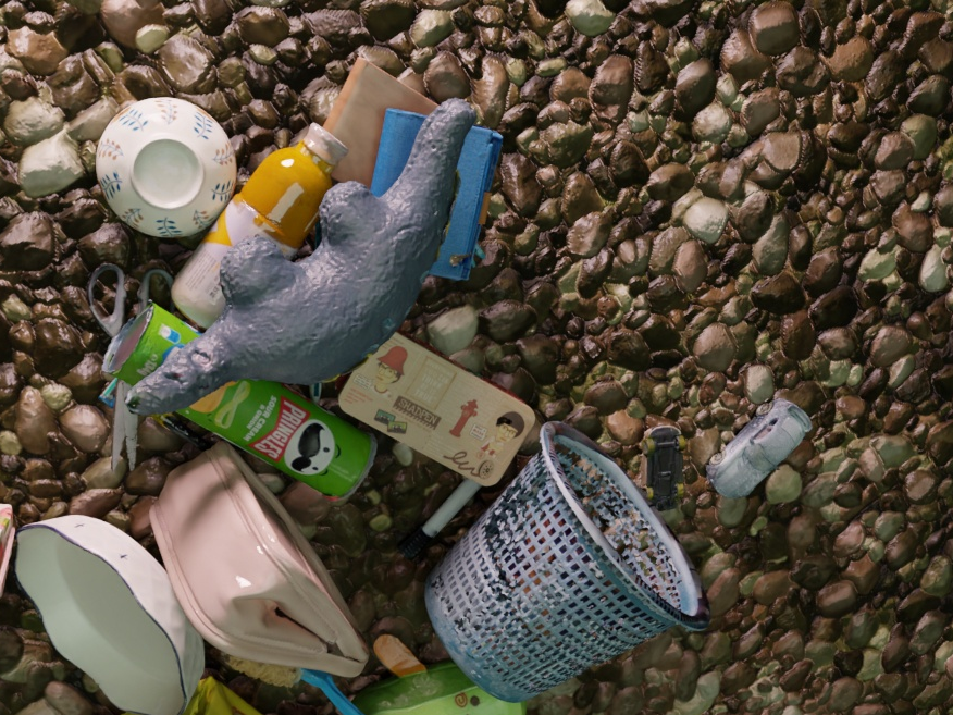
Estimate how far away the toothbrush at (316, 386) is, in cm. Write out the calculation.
Opposite edges: (316, 225), (316, 403)
Real size across the line of sight: about 15.8 cm
Apparent size = 403 - 225 = 178 px
Focal length: about 1000 px
Distance from the camera = focal length * real size / apparent size = 1000 * 15.8 / 178 = 88.8 cm
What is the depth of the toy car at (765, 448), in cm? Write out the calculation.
Opposite edges: (716, 492), (800, 408)
Real size across the line of sight: about 12.3 cm
Apparent size = sqrt((800 - 716)^2 + (492 - 408)^2) = 119 px
Distance from the camera = focal length * real size / apparent size = 1000 * 12.3 / 119 = 103.4 cm
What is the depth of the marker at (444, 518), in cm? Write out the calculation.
Opposite edges: (403, 555), (476, 482)
Real size across the line of sight: about 10.1 cm
Apparent size = sqrt((476 - 403)^2 + (555 - 482)^2) = 103 px
Distance from the camera = focal length * real size / apparent size = 1000 * 10.1 / 103 = 98.1 cm
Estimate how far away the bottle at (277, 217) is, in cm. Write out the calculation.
Opposite edges: (336, 138), (185, 317)
Real size across the line of sight: about 19.4 cm
Apparent size = sqrt((336 - 185)^2 + (317 - 138)^2) = 234 px
Distance from the camera = focal length * real size / apparent size = 1000 * 19.4 / 234 = 82.9 cm
